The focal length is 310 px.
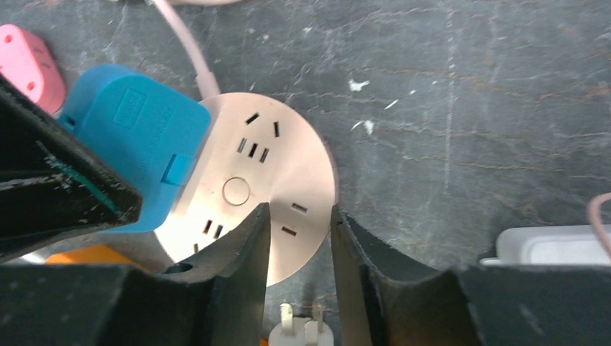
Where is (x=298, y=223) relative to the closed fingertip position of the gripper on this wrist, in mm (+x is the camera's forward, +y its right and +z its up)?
(1, -1, -7)

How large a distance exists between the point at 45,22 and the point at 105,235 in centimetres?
16.3

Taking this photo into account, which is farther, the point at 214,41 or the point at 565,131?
the point at 214,41

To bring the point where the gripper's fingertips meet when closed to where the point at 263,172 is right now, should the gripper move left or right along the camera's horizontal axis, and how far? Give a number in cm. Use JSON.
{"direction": "left", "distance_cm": 1.9}

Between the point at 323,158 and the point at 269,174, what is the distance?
28 millimetres

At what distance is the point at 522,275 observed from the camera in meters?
0.035

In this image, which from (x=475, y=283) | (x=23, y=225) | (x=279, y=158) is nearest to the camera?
(x=475, y=283)

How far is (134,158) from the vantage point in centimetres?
12.2

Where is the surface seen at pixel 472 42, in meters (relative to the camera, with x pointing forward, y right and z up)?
(0.169, 0.092, 0.072)

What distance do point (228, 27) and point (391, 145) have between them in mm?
126

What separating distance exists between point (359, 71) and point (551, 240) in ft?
0.406

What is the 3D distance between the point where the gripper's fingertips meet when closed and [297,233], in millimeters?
12

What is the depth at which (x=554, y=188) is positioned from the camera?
158mm

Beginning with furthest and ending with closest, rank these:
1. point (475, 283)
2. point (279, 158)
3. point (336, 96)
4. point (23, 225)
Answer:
point (336, 96) → point (279, 158) → point (23, 225) → point (475, 283)

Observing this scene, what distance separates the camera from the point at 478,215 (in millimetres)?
164

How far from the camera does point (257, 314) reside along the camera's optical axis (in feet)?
0.352

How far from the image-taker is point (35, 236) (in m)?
0.098

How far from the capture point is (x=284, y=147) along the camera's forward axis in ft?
0.504

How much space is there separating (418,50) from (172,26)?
15.6 centimetres

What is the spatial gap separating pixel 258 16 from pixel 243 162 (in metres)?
0.100

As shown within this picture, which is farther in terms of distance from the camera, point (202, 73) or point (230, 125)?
point (202, 73)

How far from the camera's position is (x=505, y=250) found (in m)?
0.147

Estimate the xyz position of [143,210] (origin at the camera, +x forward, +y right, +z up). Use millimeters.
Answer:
(134, -70, -16)

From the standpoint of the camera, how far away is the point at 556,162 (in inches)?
6.22

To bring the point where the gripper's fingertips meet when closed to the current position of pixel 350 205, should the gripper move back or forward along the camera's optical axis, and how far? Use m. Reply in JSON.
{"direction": "forward", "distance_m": 0.027}

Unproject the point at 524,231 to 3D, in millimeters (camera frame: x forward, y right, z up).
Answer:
(145, 103, -27)

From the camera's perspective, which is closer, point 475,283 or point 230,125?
point 475,283
